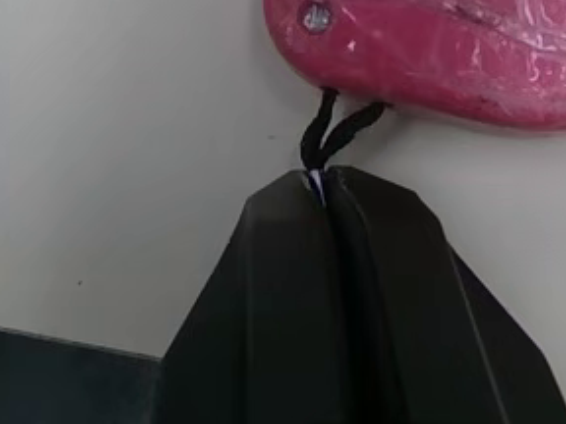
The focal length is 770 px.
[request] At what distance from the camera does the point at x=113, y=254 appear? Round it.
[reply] 4 in.
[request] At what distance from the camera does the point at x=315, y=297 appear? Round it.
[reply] 3 in.
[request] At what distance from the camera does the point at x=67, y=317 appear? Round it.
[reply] 4 in.
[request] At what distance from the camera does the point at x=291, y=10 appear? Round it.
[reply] 4 in.
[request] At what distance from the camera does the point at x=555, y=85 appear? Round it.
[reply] 4 in.
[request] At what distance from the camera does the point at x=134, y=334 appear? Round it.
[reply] 4 in.
